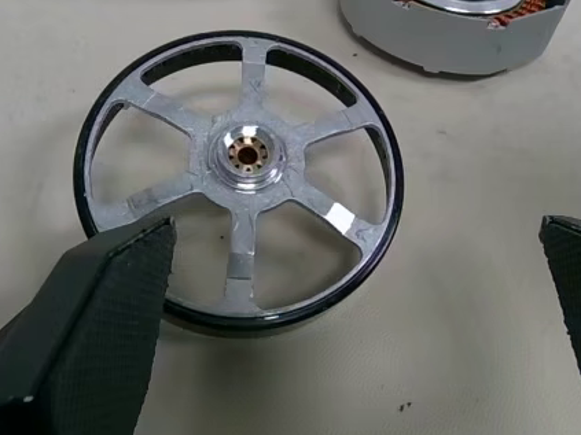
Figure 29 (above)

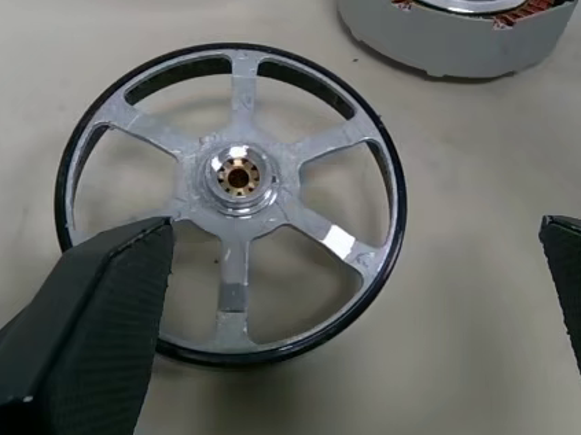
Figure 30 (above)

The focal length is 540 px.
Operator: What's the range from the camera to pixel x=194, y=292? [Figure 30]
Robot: About 14 cm
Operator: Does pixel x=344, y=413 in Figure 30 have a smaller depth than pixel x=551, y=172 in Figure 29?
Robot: Yes
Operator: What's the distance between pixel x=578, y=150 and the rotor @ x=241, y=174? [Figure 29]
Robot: About 13 cm
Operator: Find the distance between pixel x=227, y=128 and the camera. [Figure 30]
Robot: About 13 cm
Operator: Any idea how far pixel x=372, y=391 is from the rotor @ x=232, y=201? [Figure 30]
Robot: About 5 cm
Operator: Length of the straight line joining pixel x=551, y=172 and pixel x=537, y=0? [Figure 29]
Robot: About 8 cm
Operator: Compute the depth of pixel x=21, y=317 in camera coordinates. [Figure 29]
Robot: About 7 cm
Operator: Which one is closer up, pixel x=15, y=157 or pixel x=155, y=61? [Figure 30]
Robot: Pixel x=155, y=61
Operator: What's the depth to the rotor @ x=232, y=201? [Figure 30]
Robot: About 12 cm
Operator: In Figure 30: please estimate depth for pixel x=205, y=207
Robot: About 12 cm
